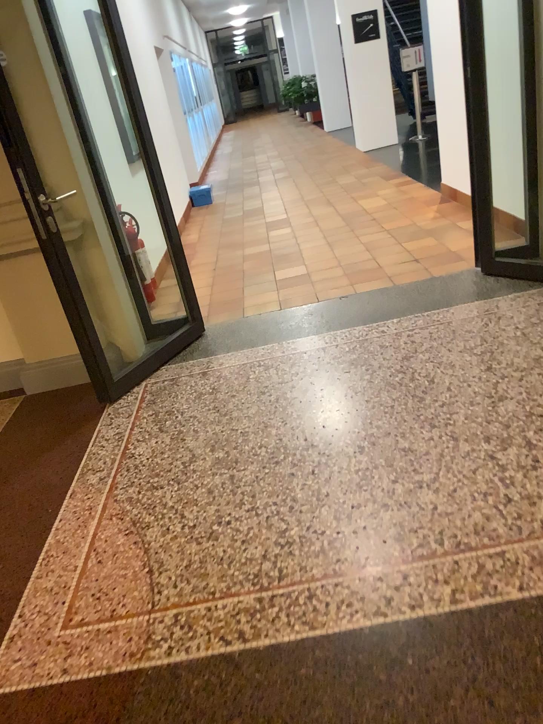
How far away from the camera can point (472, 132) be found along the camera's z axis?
3.42m

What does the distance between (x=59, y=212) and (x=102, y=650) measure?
2.27 m

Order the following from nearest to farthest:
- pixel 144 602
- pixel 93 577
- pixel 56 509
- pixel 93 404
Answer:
pixel 144 602, pixel 93 577, pixel 56 509, pixel 93 404

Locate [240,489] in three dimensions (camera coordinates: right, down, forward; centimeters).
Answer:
(-11, 50, 224)

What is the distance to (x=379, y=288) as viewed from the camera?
386 centimetres

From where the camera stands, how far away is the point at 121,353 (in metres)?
3.47

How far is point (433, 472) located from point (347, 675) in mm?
831

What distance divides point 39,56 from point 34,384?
5.74ft

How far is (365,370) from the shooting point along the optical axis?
2879mm

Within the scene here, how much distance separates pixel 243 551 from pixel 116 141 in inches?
143

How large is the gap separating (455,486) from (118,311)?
224cm

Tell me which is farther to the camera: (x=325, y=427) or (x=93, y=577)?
(x=325, y=427)

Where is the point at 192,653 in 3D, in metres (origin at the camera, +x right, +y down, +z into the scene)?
(-0.21, 0.80, 1.62)

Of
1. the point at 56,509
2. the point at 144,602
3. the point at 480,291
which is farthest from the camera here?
the point at 480,291

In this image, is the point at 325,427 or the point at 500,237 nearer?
the point at 325,427

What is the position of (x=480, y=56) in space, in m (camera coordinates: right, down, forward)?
(1.14, -1.61, 3.26)

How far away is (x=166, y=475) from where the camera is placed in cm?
242

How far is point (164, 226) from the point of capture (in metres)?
3.42

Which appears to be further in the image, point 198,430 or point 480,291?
point 480,291

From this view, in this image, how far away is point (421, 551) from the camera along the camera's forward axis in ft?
5.84

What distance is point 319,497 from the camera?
2.10 metres

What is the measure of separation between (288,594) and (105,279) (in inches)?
88.3

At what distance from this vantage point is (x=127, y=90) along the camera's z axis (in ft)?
11.2
